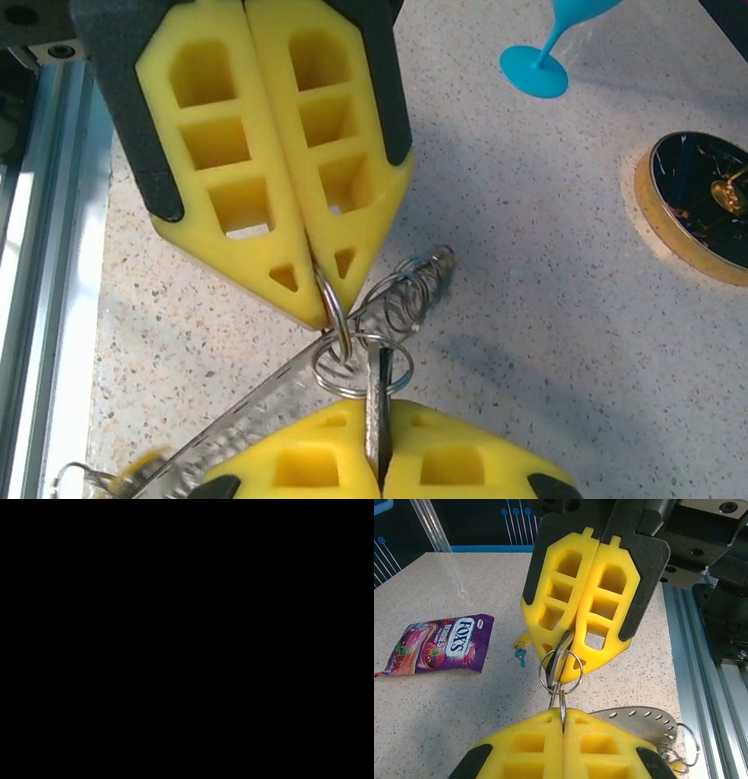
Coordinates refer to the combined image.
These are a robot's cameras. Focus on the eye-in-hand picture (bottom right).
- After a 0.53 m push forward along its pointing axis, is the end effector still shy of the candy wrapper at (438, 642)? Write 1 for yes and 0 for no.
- 0
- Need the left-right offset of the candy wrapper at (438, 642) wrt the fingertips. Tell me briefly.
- Estimate: 0.205 m to the left.
